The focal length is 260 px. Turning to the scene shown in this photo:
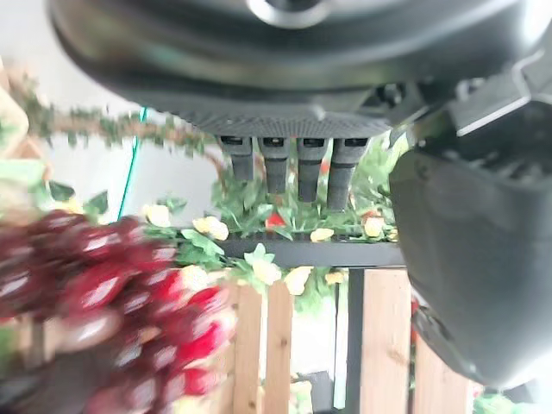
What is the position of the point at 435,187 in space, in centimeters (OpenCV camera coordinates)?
(3.7, -0.7, 6.7)

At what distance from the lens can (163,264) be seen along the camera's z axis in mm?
164

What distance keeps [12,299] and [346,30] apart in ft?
0.658

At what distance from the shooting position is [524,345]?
68 mm

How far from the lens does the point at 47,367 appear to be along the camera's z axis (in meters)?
0.134

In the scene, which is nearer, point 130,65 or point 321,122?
point 130,65

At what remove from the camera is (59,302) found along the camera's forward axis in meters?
0.140

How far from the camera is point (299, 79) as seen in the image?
0.052m

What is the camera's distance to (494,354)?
2.91 inches

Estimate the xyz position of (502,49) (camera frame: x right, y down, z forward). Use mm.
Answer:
(38, -30, 48)

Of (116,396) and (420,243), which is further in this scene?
(116,396)

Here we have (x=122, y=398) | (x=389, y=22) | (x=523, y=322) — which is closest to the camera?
(x=389, y=22)

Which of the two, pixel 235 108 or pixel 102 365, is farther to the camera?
pixel 102 365

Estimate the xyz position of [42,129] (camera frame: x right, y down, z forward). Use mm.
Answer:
(-961, -334, 1005)

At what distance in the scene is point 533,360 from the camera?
7.1cm

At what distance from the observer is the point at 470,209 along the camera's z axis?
0.061 meters

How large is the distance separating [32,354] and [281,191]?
6.79 inches

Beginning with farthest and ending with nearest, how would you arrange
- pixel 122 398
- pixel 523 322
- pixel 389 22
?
pixel 122 398 > pixel 523 322 > pixel 389 22

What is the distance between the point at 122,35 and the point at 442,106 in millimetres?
64

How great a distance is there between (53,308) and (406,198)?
183 mm

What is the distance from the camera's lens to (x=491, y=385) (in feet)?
0.272

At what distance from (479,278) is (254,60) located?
0.072 metres
